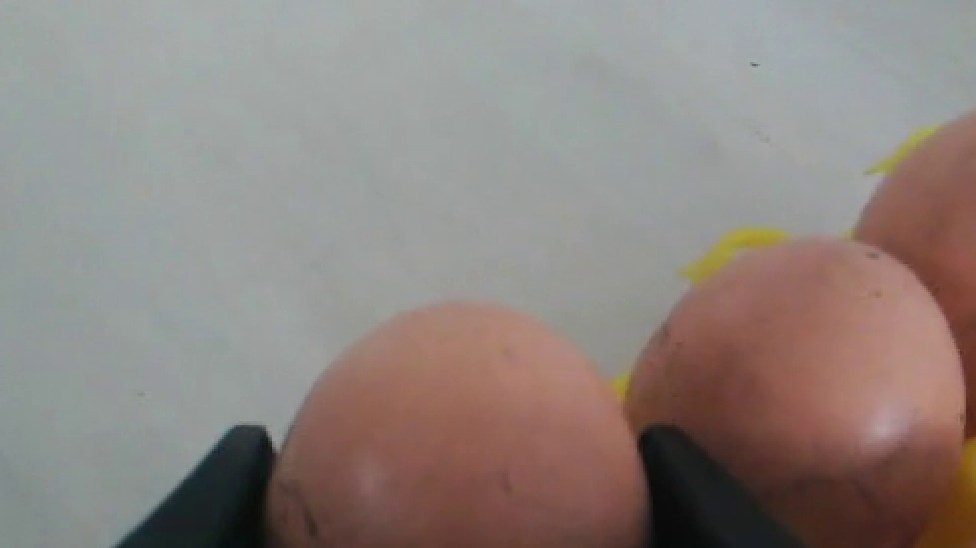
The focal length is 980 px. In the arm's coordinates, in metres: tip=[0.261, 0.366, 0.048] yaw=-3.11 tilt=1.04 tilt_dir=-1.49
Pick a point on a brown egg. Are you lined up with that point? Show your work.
Brown egg: at (457, 547)
Spot straight below the gripper: (459, 496)
Offset right in the image ≈ 0.001 m
Offset up in the image ≈ -0.017 m
Image right, in the arm's axes = (cos(yaw), sin(yaw)) = (cos(-3.11), sin(-3.11)) = (-1.000, -0.032)
Image up, in the arm's axes = (-sin(yaw), cos(yaw)) = (0.032, -1.000)
Move = offset right × image right + offset up × image up = 0.001 × (-1.000, -0.032) + (-0.017) × (0.032, -1.000) = (-0.002, 0.017) m
Goal = tip + move = (0.261, 0.366) + (-0.002, 0.017) = (0.259, 0.383) m
Length of the move = √((-0.002)² + 0.017²) = 0.017 m
Lined up (within 0.02 m)? 0.017 < 0.02, so yes
